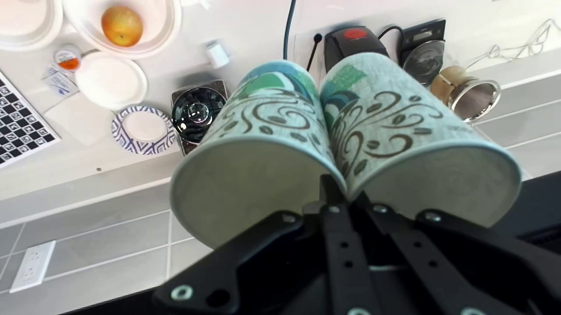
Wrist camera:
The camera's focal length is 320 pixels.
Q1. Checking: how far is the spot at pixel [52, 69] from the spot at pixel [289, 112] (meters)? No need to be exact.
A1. 0.78

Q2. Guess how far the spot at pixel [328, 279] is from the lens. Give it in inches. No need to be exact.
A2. 3

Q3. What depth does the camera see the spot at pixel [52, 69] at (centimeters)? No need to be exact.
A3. 72

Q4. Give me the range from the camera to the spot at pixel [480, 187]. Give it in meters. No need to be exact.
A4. 0.16

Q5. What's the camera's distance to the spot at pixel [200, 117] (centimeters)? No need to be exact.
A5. 68

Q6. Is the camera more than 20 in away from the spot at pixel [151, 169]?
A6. Yes.

